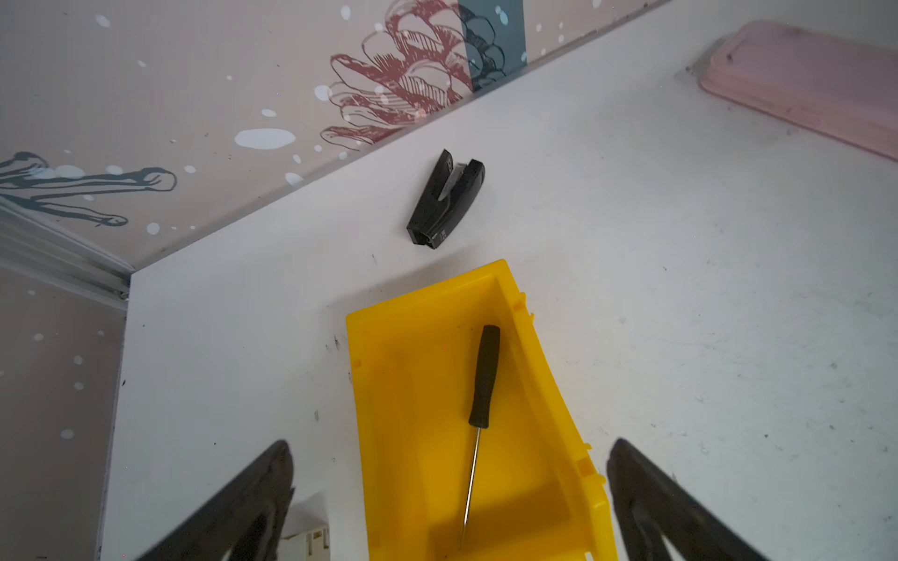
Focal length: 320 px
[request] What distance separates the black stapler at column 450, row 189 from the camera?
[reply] about 33.1 centimeters
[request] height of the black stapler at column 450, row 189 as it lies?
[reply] about 2.9 centimeters
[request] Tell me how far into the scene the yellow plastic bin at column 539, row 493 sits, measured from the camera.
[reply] about 22.0 centimeters
